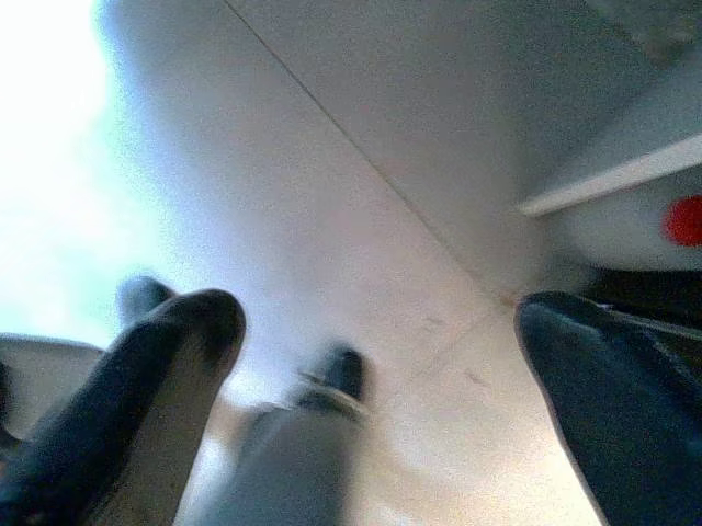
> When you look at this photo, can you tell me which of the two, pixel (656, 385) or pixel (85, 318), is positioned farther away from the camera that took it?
pixel (85, 318)
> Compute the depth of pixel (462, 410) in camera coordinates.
~606 mm
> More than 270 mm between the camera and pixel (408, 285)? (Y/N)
Y
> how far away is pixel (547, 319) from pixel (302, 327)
~552 mm
